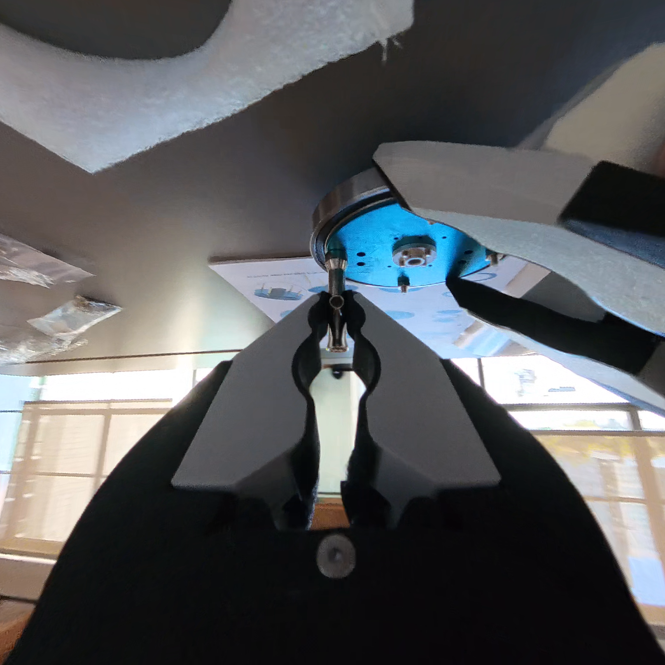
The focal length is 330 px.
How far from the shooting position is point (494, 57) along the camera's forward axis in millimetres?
90

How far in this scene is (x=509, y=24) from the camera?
82 mm

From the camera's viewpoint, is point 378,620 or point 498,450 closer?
point 378,620

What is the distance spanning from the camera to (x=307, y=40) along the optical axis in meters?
0.078

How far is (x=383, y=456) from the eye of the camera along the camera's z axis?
0.229 ft

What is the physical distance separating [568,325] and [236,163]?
147 mm

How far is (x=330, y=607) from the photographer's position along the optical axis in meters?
0.046

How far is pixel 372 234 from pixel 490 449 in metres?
0.092

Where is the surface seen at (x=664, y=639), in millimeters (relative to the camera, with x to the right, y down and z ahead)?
(2330, 2148, 2302)

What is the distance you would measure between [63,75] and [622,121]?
14.1 centimetres

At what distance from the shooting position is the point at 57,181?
0.470 feet

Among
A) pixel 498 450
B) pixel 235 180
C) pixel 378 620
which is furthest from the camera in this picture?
pixel 235 180

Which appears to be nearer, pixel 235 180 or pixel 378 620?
pixel 378 620

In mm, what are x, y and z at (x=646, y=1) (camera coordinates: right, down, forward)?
(76, -80, 76)

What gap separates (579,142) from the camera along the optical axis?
7.6 cm

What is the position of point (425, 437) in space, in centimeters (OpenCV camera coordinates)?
(2.1, 2.3, 7.3)

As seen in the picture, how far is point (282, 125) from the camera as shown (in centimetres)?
11.3

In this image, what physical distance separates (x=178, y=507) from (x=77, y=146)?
0.116 metres

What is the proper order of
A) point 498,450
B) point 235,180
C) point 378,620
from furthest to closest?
point 235,180 > point 498,450 > point 378,620

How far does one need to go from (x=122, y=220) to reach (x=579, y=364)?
0.219 metres

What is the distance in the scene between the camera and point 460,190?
8.4cm

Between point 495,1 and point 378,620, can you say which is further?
point 495,1
